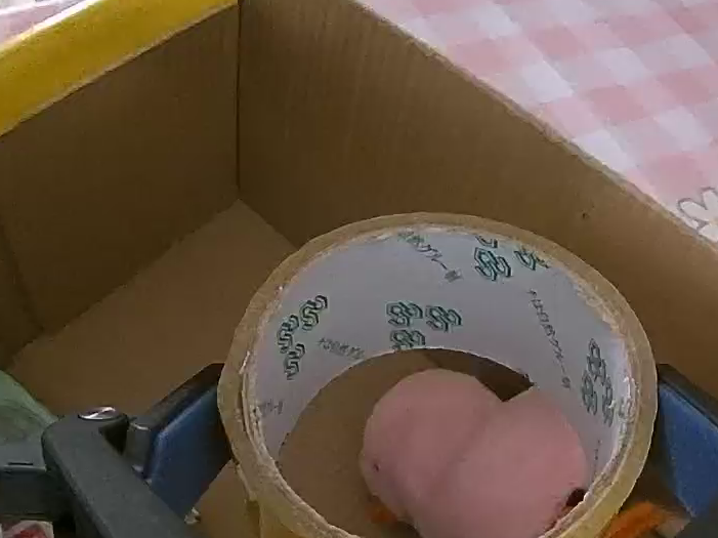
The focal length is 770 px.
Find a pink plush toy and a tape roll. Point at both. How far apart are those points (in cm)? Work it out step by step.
Pink plush toy: at (482, 472), depth ≈ 17.8 cm
Tape roll: at (391, 283), depth ≈ 15.7 cm
Offset in the image plane ≈ 5.4 cm
Depth offset = 17.8 − 15.7 = 2.1 cm
Straight-line distance = √(offset in the image plane² + depth offset²) = √(5.4² + 2.1²) = 5.8 cm
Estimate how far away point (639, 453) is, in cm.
11.1
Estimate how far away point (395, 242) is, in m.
0.152
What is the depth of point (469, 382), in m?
0.216
